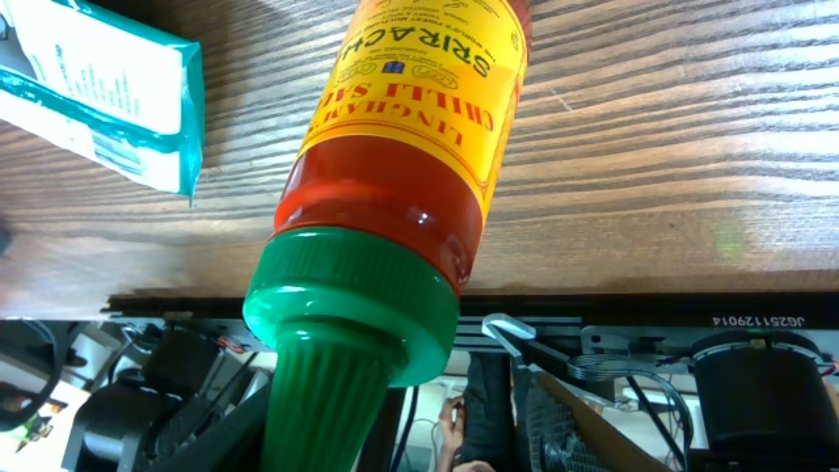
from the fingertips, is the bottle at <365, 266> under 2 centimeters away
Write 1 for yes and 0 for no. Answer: 0
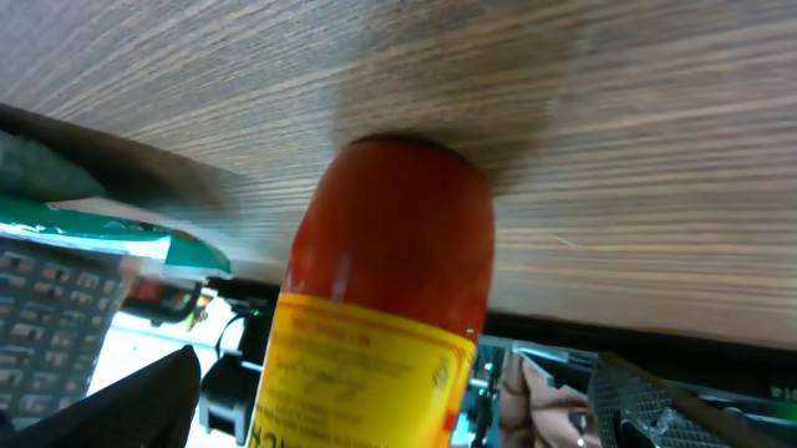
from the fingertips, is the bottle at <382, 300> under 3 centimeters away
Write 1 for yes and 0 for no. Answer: 1
